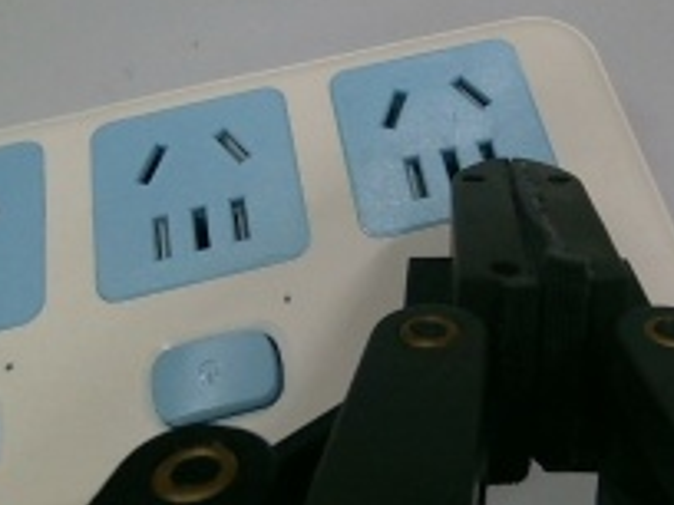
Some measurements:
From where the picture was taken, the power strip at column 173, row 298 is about 0.117m away.
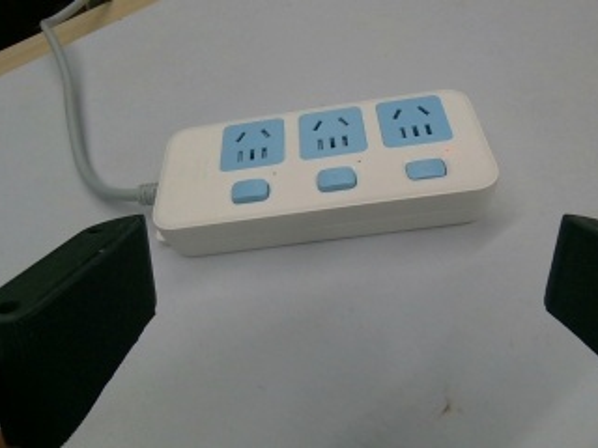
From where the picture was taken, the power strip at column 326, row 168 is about 0.195m away.
